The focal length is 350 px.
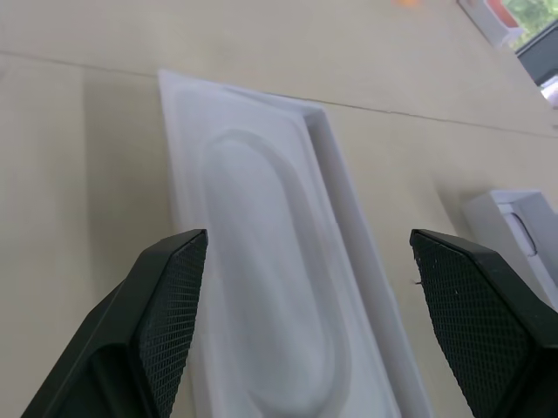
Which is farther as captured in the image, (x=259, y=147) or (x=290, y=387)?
(x=259, y=147)

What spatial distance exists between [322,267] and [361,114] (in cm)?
13.0

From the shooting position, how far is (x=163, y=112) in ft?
0.516

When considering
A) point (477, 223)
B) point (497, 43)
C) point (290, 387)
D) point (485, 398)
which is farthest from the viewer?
point (497, 43)

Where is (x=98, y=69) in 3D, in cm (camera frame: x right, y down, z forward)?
(-8.1, -6.4, 15.3)

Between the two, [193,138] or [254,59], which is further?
[254,59]

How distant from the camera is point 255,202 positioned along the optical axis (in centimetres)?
16.2

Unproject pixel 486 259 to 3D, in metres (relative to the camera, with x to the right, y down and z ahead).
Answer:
(0.044, 0.011, 0.073)

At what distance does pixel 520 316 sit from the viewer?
59 millimetres

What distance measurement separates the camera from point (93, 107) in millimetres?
145

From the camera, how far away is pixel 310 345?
0.146 metres

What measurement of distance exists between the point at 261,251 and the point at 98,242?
64mm

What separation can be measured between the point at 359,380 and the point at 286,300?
0.157 feet

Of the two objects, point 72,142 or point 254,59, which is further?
point 254,59

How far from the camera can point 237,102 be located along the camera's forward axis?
18.5cm

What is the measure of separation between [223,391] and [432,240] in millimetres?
87

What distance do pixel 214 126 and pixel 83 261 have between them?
0.281 ft

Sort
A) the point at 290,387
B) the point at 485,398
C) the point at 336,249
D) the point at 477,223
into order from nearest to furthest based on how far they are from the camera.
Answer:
the point at 485,398 → the point at 290,387 → the point at 336,249 → the point at 477,223

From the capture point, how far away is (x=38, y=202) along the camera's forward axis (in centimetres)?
11.9

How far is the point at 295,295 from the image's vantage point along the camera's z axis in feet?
0.498

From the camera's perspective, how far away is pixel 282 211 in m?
0.168

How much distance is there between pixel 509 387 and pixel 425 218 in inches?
7.23

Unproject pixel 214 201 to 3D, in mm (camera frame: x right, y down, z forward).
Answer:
(-28, -4, 150)
